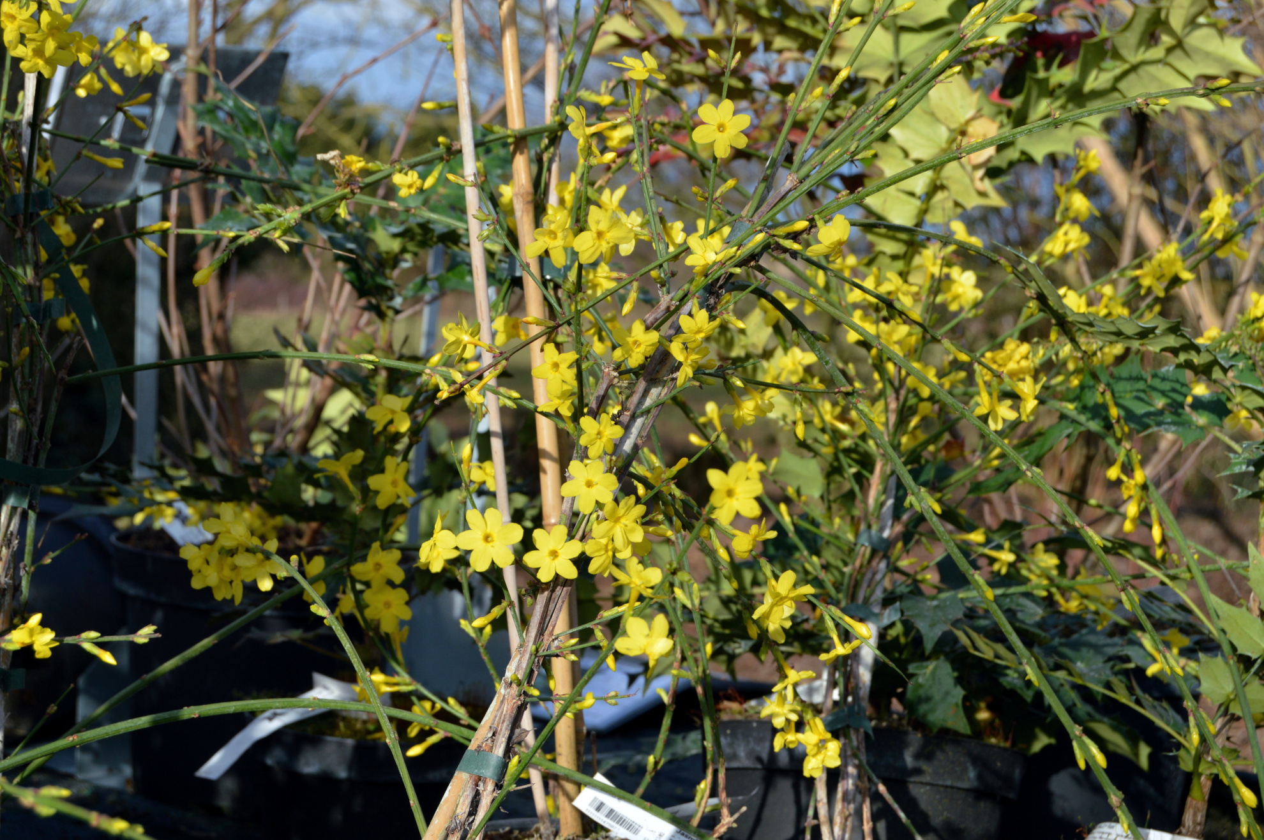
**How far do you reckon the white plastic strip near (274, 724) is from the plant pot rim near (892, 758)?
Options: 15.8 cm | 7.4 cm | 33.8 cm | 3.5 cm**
33.8 cm

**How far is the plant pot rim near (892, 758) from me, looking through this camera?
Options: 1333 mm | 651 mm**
651 mm

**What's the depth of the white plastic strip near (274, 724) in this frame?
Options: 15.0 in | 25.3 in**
25.3 in

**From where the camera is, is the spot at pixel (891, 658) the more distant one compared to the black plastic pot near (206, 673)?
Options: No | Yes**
No

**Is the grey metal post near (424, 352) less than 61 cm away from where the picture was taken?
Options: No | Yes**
No

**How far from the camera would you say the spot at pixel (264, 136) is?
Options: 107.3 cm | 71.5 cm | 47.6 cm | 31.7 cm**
71.5 cm

